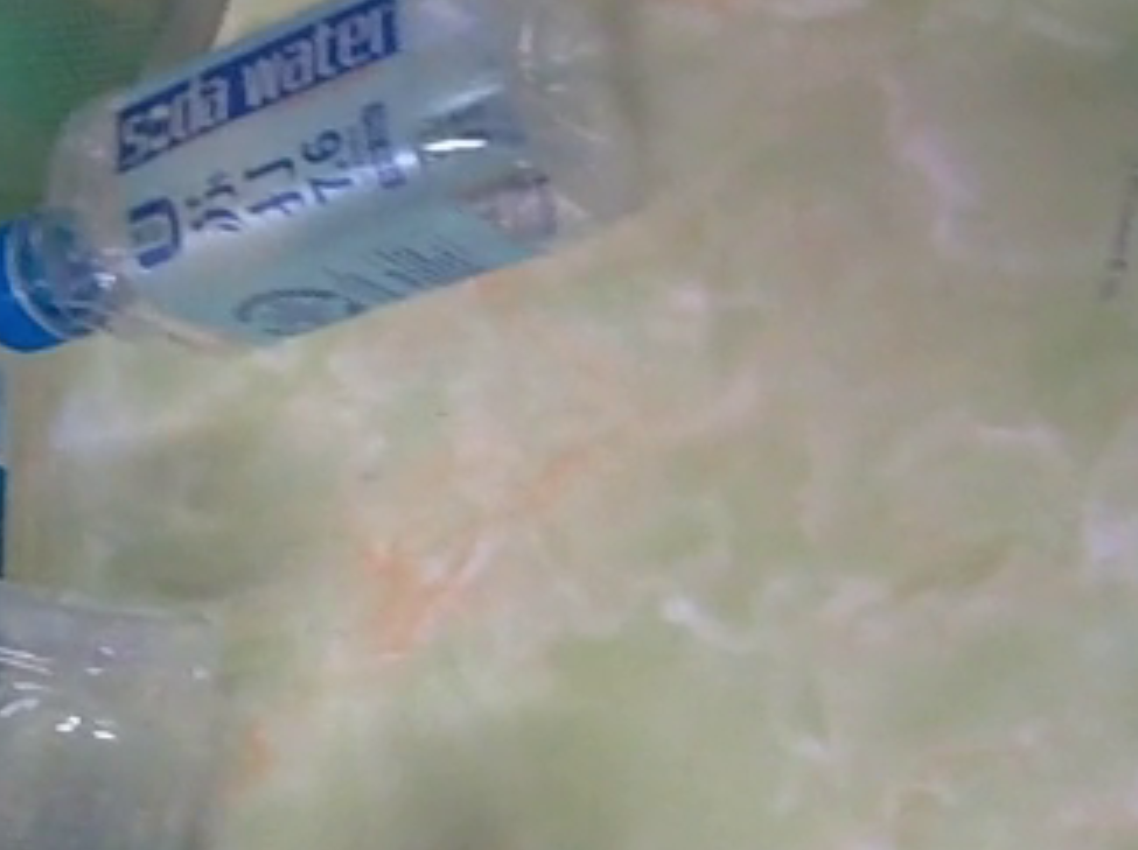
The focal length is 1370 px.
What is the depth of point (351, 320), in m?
0.324
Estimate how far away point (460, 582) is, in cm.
28.8
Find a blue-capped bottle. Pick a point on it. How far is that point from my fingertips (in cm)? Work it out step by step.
Where the fingertips would meet: at (623, 812), depth ≈ 9.3 cm
Blue-capped bottle: at (421, 134), depth ≈ 25.7 cm
Ahead = object depth − fingertip depth = 25.7 − 9.3 = 16.4 cm
Right of the fingertips ≈ -3.5 cm
Down from the fingertips ≈ -6.4 cm
Total distance = √(ahead² + right² + down²) = √(16.4² + (-3.5)² + (-6.4)²) = 17.9 cm
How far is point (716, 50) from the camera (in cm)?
29.8
